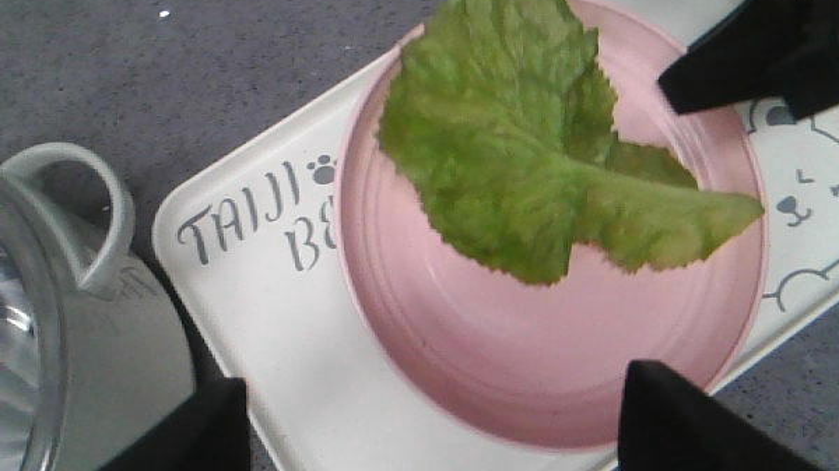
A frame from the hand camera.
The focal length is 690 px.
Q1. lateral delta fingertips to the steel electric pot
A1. Left: 13.2 centimeters

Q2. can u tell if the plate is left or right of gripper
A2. Right

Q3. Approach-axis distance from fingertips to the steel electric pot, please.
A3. 14.4 centimeters

